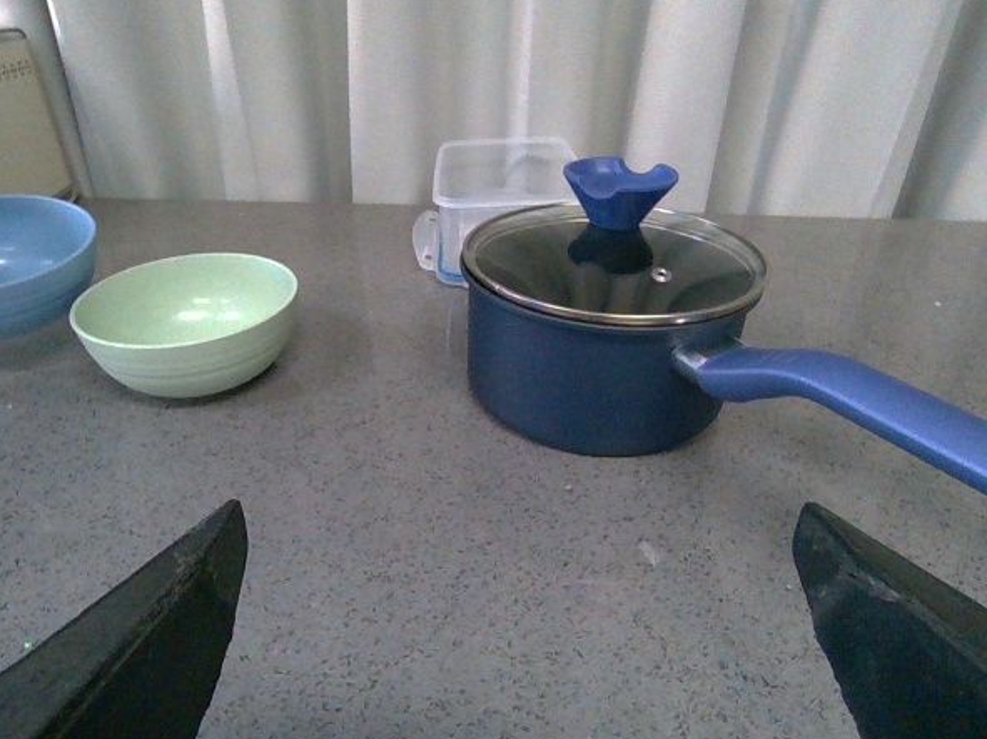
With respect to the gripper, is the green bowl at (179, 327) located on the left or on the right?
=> Left.
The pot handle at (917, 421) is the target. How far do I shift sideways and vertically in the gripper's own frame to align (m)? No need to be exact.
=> Right: 0.16m and down: 0.07m.
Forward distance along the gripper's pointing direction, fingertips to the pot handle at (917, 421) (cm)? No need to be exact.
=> 12cm.
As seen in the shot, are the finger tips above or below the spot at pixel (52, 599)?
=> Above.
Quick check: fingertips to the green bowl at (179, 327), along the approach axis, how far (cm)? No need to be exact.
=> 35cm.
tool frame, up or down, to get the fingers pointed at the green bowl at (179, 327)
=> Down.
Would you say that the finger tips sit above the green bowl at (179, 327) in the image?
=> No.
